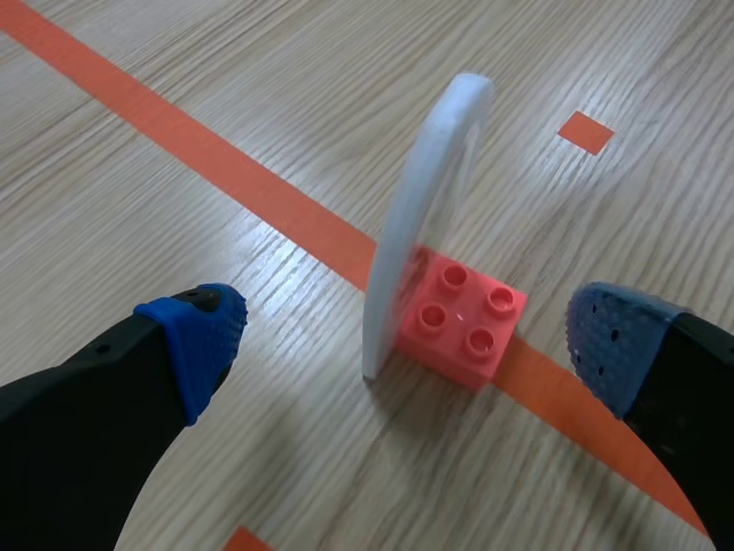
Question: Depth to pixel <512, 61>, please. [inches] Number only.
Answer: 8.7

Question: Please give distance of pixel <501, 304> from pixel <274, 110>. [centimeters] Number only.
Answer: 13.6

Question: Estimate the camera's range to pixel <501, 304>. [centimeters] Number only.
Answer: 14.3

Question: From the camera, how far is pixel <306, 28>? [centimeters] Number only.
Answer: 23.1

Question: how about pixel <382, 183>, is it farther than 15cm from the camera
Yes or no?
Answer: yes

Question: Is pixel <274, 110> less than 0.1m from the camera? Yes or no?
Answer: no

